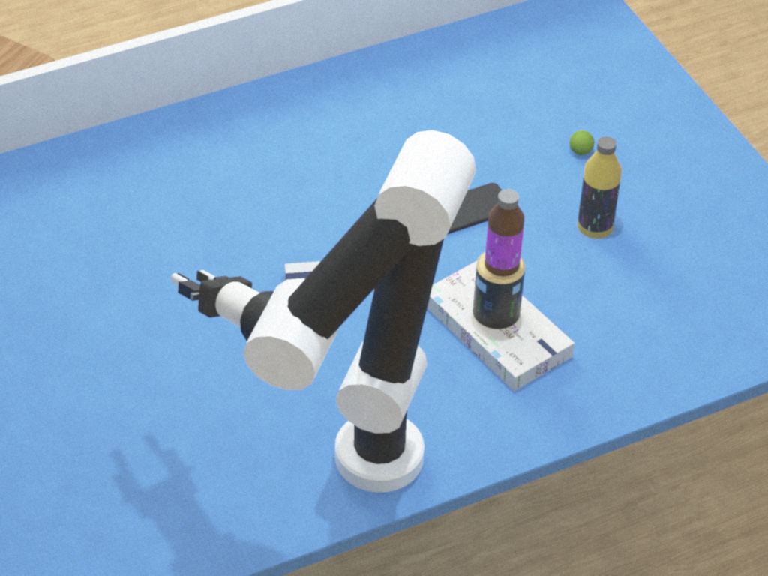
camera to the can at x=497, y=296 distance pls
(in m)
3.01 meters
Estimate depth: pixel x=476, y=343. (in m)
3.06 meters
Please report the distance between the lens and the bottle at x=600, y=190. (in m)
3.18 meters
